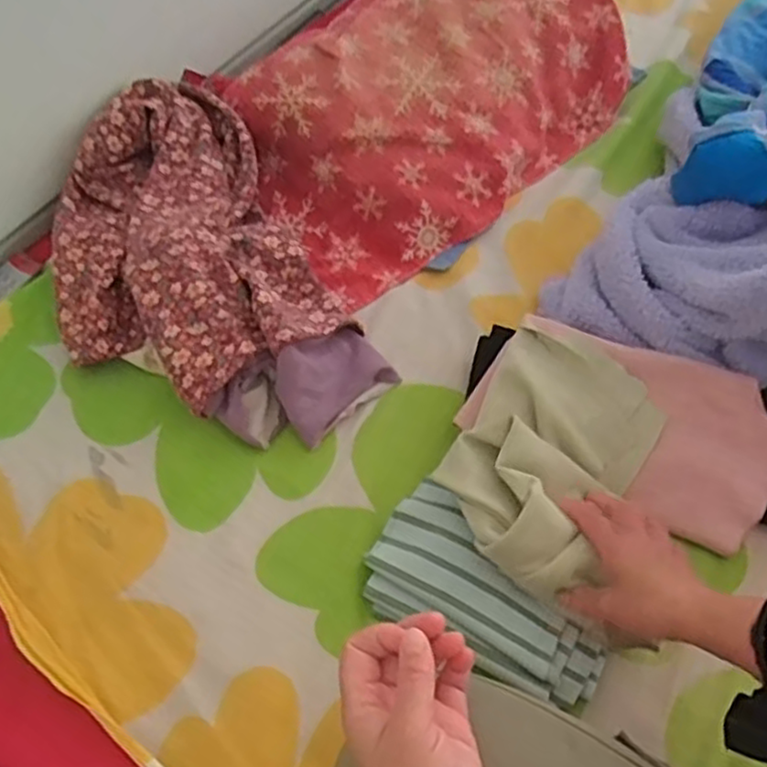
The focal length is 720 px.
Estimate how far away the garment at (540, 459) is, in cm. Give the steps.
Opposite edges: (606, 356), (493, 562)
Real span ≈ 20.1 cm
Span in pixels = √((606 − 493)² + (562 − 356)²) = 235 px
Distance = focal length × real span / span in pixels = 720 × 20.1 / 235 = 61.6 cm
